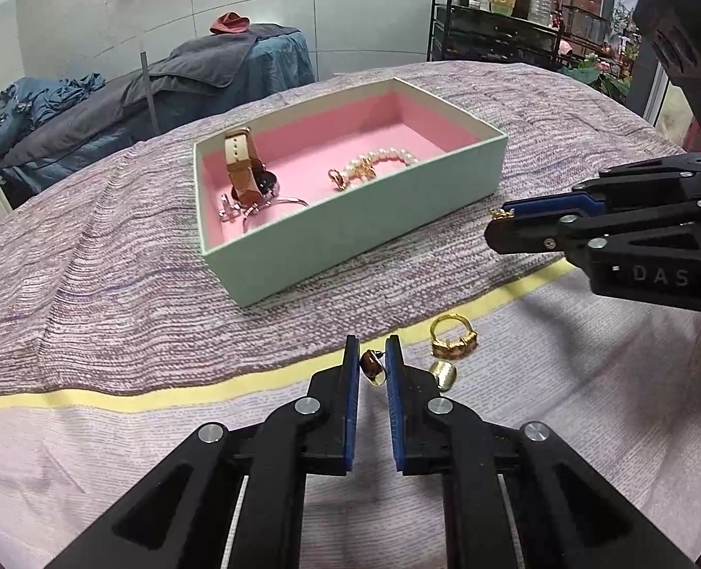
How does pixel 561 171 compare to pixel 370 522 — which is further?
pixel 561 171

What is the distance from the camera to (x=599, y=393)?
0.113 m

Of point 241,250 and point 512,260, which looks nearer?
point 241,250

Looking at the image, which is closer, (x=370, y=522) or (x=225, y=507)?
(x=225, y=507)

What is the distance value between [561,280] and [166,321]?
241 mm

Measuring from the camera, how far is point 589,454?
96mm

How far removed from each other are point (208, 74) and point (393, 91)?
0.635m

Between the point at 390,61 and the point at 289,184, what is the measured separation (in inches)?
49.51

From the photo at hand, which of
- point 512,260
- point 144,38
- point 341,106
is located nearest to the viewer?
point 512,260

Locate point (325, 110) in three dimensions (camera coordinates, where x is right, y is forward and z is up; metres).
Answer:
(-0.025, 0.257, 0.158)

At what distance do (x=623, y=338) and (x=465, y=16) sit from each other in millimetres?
897

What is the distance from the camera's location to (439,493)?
105 millimetres

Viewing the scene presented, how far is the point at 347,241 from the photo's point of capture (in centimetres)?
18.0

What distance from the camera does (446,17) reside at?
592 mm

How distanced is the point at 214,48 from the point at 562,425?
3.213 feet

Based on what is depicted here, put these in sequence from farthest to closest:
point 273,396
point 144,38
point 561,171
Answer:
point 144,38 → point 561,171 → point 273,396

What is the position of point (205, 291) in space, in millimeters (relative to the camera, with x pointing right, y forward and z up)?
(-93, 188, -5)

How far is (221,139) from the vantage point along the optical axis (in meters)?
0.235

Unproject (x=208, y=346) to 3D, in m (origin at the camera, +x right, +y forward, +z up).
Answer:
(-0.080, 0.164, -0.036)

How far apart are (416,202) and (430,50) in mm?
1280

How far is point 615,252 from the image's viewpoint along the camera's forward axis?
7.3 cm

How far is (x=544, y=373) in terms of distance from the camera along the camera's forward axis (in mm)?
129

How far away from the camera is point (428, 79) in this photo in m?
0.361
